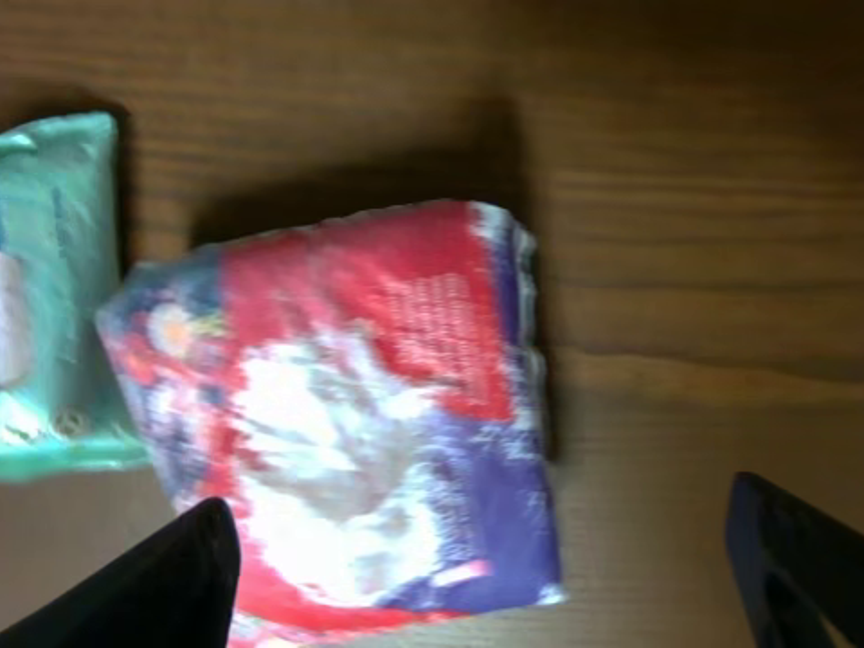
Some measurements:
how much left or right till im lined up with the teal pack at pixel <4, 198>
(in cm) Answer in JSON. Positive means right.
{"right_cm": -13.8}
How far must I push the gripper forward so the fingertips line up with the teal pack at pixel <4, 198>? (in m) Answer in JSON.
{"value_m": 0.100}
